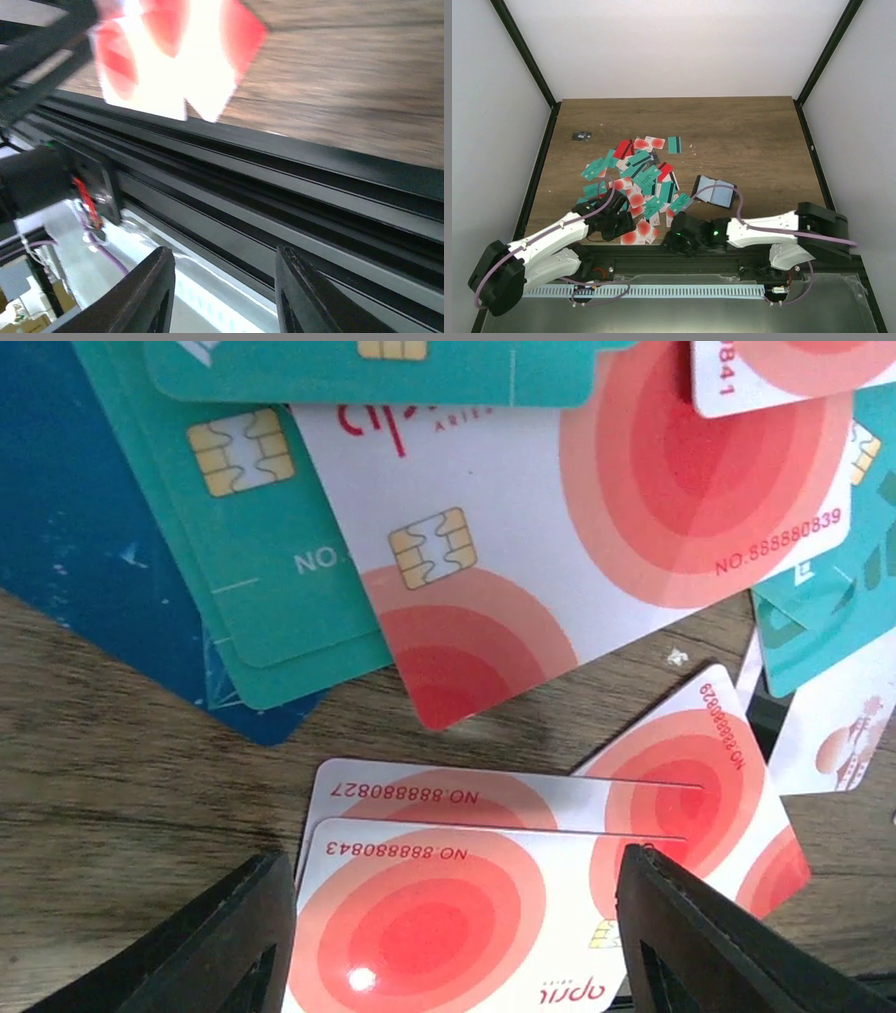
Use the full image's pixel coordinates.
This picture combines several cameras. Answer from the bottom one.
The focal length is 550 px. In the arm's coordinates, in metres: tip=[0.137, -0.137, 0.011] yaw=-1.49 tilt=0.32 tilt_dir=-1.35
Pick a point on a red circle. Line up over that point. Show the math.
Red circle: pixel (463, 929)
Going straight down, the gripper lands at: (443, 852)
Error right in the picture ≈ 0.004 m
Error up in the picture ≈ -0.021 m
Picture right, in the arm's axes = (cos(yaw), sin(yaw)) = (cos(-1.49), sin(-1.49)) = (0.081, -0.997)
Picture up, in the arm's axes = (-sin(yaw), cos(yaw)) = (0.997, 0.081)
Move = error right * picture right + error up * picture up = 0.004 * (0.081, -0.997) + (-0.021) * (0.997, 0.081) = (-0.021, -0.006) m
Target = tip + move = (0.137, -0.137) + (-0.021, -0.006) = (0.116, -0.143) m
Distance to move = sqrt((-0.021)^2 + (-0.006)^2) = 0.022 m
Lined up already (within 0.02 m)? 0.022 >= 0.02, so no
